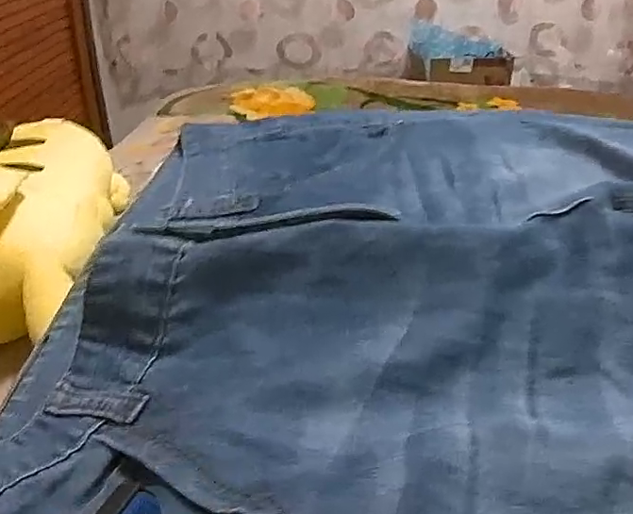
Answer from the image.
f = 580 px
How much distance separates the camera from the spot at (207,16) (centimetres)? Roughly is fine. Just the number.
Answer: 200
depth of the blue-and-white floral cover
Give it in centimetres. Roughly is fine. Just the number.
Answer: Not in this picture
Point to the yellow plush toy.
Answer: (12,226)
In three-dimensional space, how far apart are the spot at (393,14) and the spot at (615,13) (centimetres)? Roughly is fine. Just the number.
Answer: 84
